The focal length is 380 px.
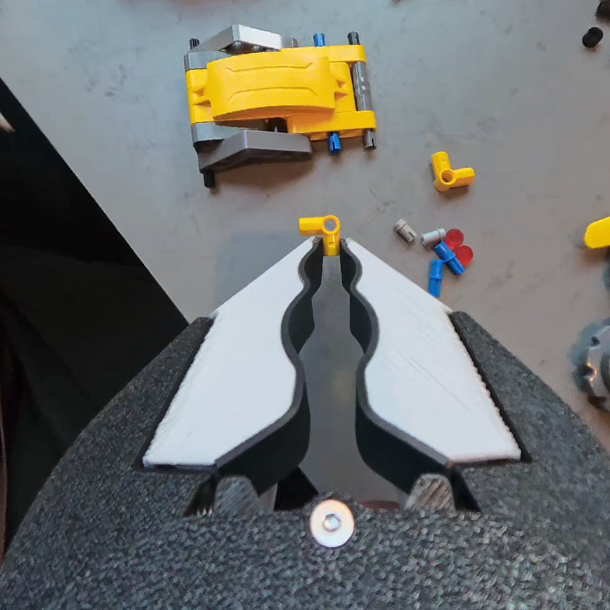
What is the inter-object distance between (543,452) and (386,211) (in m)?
0.121

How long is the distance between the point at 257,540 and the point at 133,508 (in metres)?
0.021

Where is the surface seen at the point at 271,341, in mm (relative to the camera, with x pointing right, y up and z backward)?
(-7, -8, -89)

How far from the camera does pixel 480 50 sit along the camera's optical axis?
0.536 ft

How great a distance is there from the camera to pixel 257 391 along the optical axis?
7.8 centimetres

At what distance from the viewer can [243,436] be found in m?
0.070

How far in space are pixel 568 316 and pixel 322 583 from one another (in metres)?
0.157

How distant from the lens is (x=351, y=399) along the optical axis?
16.2 centimetres

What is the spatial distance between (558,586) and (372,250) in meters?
0.132

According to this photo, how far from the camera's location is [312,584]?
0.048 metres

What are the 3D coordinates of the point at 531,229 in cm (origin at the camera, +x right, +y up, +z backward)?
(10.2, 3.4, -15.8)

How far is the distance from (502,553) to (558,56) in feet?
0.682

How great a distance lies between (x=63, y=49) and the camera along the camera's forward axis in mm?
181

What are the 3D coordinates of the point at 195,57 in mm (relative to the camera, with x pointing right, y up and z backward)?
(-45, 106, -159)

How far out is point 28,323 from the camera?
28.3cm

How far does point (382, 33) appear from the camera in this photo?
168 mm

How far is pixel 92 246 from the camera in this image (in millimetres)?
323
